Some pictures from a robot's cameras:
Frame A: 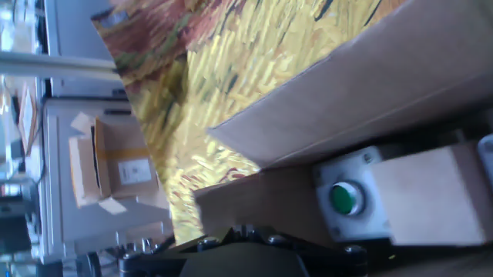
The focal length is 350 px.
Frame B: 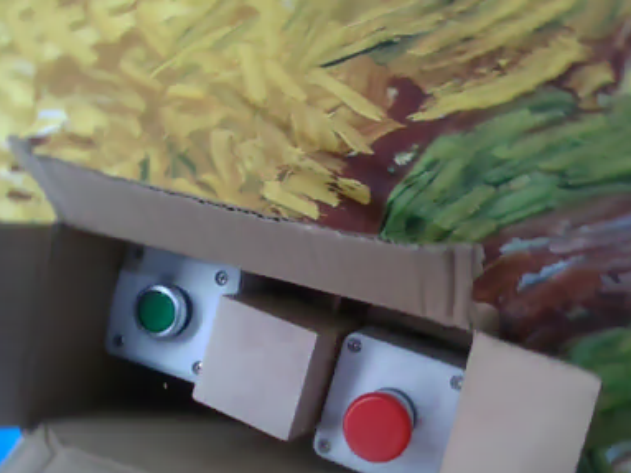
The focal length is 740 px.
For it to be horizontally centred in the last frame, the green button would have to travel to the right.
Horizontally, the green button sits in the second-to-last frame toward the right.
